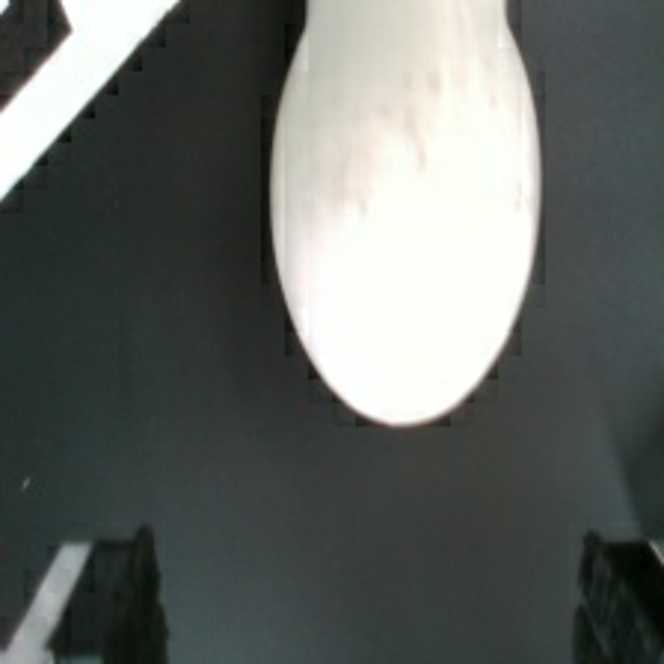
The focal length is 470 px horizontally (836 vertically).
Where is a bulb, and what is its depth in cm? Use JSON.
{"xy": [407, 149], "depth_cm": 8.2}
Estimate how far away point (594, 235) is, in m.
0.148
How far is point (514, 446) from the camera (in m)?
0.152
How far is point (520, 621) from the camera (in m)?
0.156
